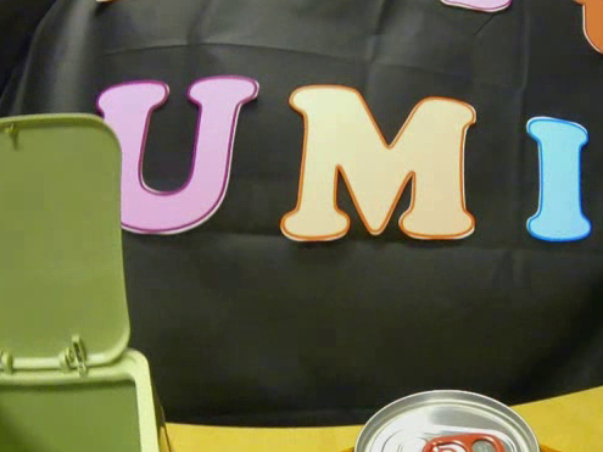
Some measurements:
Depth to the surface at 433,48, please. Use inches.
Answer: 25.1in
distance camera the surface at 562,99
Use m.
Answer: 0.624m
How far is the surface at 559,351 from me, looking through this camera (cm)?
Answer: 61.3cm
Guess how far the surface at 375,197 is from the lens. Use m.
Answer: 0.629m
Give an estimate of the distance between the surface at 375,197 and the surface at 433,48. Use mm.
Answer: 353mm
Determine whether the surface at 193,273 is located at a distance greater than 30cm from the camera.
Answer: yes
